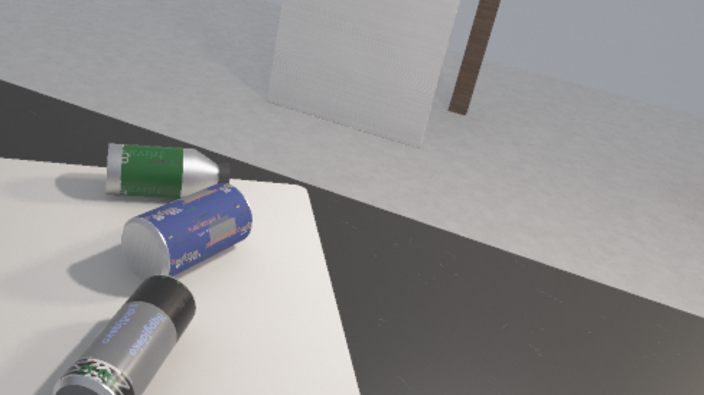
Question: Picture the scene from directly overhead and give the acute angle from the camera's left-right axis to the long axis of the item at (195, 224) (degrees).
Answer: 57

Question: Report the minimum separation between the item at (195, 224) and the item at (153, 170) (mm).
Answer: 39

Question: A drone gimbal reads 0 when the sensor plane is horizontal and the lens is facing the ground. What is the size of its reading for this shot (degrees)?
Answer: 62

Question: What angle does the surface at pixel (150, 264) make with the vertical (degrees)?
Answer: 0

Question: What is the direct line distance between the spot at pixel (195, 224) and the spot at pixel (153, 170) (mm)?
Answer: 136

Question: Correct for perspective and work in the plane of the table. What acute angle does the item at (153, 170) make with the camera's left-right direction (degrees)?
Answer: 15

